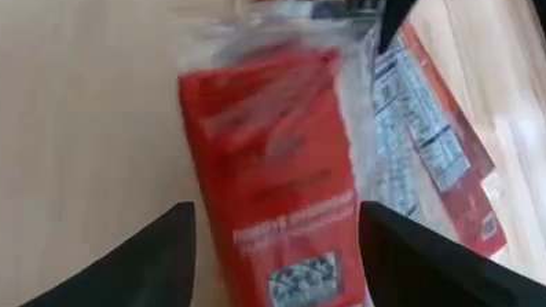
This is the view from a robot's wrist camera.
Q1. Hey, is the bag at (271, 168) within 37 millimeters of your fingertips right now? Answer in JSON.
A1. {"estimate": true}

